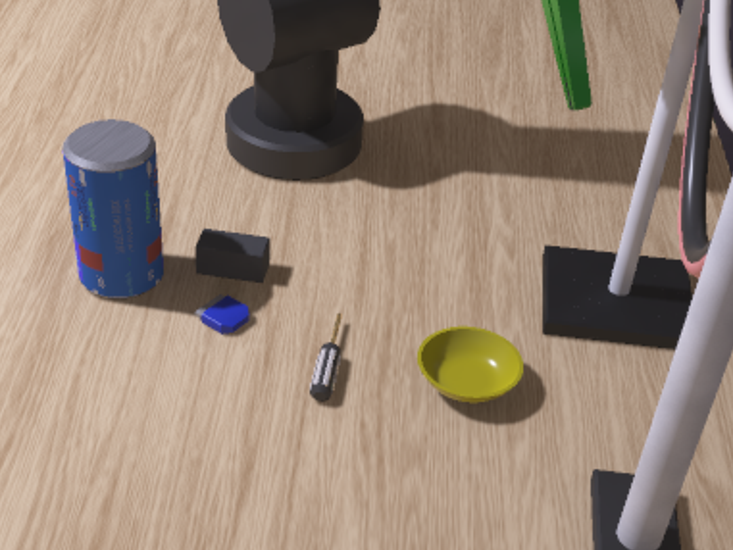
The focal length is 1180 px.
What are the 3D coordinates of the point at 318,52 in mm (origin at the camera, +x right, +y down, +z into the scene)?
(-40, -183, 993)

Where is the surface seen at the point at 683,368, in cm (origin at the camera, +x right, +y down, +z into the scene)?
(16.7, 4.9, 62.6)

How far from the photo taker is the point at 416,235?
3.225 ft

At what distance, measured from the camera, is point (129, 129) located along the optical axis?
0.855 m

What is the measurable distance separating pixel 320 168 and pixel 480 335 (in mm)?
251

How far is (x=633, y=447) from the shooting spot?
0.805 metres

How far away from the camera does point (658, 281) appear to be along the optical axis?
92.9 cm

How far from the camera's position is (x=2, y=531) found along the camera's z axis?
2.325 feet

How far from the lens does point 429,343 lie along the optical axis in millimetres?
848

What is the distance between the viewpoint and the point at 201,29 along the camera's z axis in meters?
1.249

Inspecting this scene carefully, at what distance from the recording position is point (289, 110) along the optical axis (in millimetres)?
1020

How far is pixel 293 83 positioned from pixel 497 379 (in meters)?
0.325

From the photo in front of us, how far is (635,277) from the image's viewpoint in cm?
93.1

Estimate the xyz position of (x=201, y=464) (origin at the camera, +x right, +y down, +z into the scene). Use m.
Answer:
(-0.109, 0.125, 0.765)
